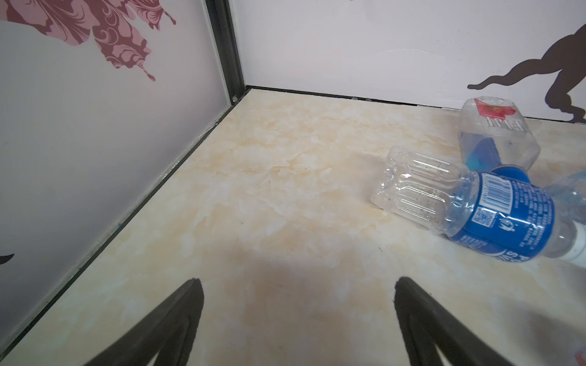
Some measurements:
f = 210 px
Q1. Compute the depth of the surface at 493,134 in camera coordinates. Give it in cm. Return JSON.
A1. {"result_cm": 22.6}

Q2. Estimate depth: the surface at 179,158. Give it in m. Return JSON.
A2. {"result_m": 0.346}

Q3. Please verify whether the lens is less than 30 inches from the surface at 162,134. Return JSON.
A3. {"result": true}

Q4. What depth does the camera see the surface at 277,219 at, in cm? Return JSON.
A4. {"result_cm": 21.8}

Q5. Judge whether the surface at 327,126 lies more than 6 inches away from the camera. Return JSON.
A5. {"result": true}

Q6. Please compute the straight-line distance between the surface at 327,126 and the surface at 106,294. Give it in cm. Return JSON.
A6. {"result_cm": 31.4}

